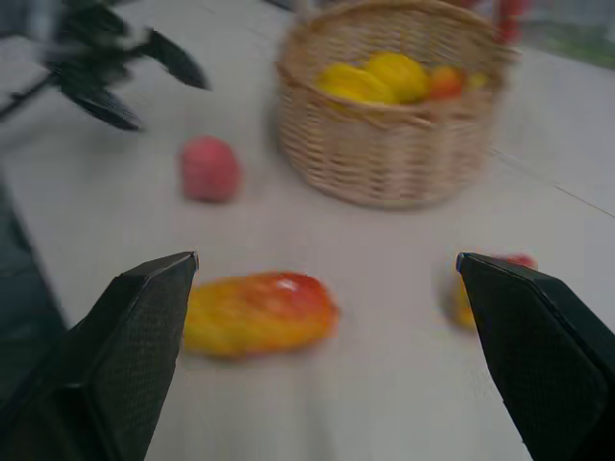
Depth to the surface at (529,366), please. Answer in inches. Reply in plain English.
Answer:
From the lens, the surface at (529,366) is about 2.8 in away.
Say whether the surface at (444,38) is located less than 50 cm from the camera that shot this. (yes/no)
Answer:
yes
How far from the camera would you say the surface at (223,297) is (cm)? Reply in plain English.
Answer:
From the viewpoint of this photo, the surface at (223,297) is 24.5 cm away.
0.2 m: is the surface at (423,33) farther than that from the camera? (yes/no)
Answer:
yes
